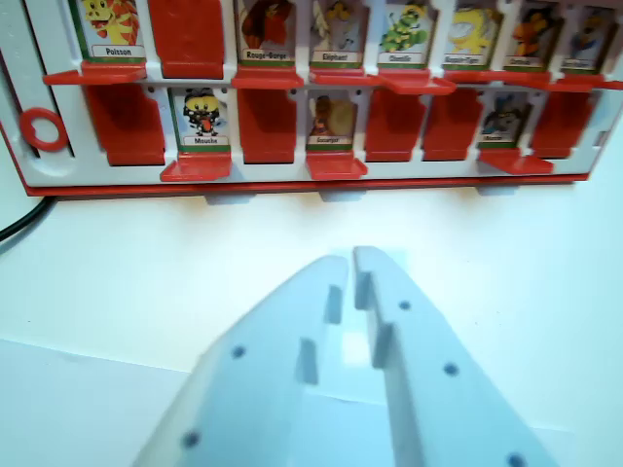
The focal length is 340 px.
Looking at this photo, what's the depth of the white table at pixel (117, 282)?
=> 6.7 inches
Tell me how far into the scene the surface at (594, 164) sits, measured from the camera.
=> 7.8 inches
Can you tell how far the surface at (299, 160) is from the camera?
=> 6.8 inches
